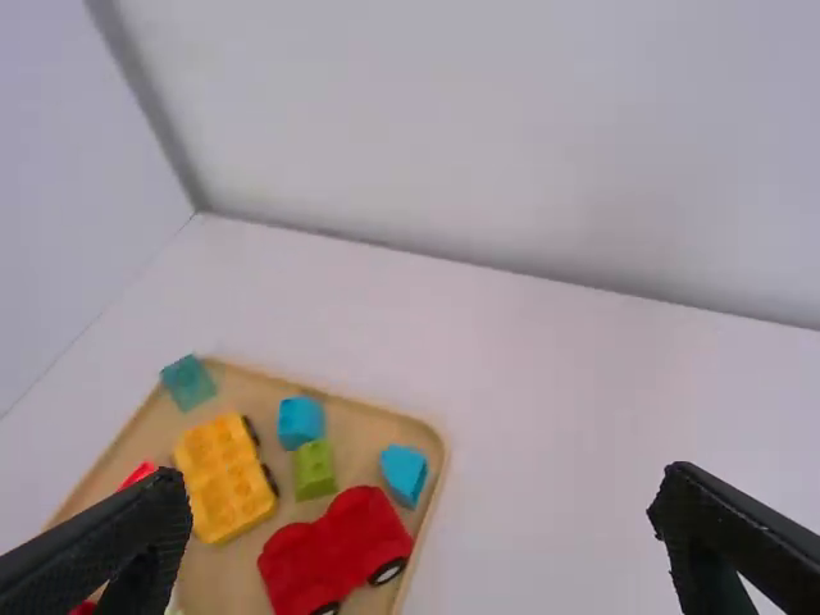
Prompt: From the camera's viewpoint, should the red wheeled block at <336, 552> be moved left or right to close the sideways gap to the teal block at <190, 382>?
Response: left

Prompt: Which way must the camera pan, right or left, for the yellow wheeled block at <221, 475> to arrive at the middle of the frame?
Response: left

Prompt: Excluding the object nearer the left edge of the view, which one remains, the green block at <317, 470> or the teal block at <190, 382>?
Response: the green block

